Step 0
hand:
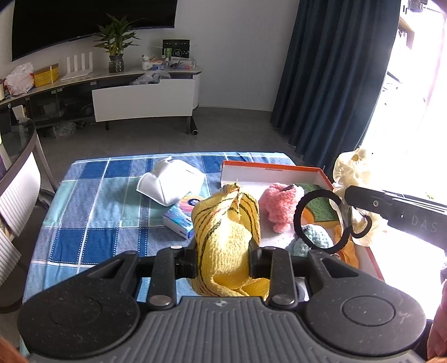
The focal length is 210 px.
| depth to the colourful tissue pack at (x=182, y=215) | 31.8 centimeters |
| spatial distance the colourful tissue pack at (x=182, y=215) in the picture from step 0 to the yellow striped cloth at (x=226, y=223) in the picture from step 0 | 21.2 centimeters |
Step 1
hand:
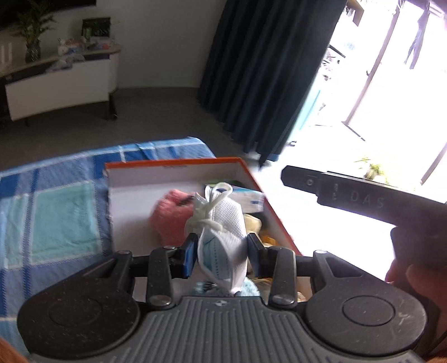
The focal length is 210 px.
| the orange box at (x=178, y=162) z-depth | 32.4 centimeters |
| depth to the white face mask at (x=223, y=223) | 13.0 centimeters |
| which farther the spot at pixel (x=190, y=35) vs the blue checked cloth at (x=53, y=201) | The spot at pixel (x=190, y=35) |
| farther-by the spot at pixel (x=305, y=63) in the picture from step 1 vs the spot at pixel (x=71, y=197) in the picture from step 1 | 49.6 centimeters |
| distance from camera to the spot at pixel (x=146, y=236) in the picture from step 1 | 26.2 centimeters |
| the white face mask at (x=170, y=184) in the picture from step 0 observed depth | 35.8 centimeters |
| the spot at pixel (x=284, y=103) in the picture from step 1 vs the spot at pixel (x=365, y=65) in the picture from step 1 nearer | The spot at pixel (x=284, y=103) in the picture from step 1 |
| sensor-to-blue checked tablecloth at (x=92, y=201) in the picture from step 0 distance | 34.4 centimeters |
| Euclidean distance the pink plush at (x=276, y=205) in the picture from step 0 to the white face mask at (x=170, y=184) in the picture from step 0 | 18.3 centimeters |
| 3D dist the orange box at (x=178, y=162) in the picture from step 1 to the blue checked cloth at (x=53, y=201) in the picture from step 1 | 22.1 centimeters |
